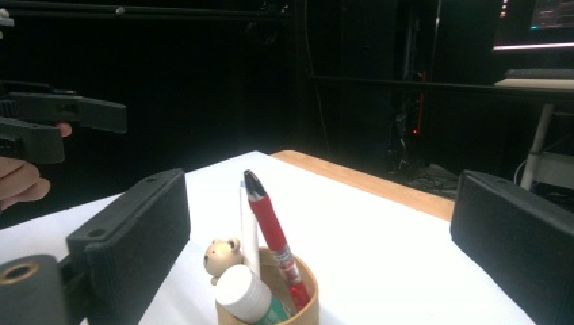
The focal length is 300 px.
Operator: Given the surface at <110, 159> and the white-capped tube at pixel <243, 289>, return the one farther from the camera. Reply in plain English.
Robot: The surface at <110, 159> sits farther back.
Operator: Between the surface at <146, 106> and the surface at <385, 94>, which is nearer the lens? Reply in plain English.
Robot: The surface at <146, 106> is closer.
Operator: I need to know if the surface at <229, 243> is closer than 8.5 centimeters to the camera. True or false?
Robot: False
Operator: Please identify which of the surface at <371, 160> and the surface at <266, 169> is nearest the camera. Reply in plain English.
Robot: The surface at <266, 169>, I think.
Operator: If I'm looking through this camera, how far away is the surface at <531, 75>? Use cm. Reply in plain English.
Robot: Approximately 112.0 centimeters.
